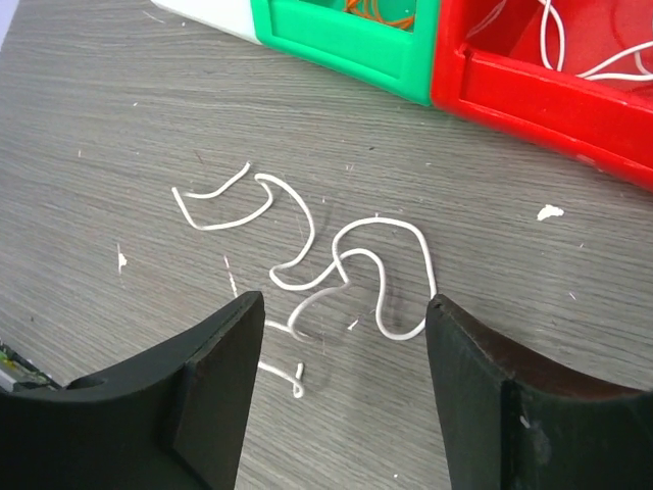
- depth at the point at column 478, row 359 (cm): 8.8
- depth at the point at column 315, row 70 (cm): 27.4
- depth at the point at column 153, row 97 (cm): 34.9
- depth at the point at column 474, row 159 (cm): 21.1
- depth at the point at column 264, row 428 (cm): 23.5
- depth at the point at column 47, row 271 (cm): 36.6
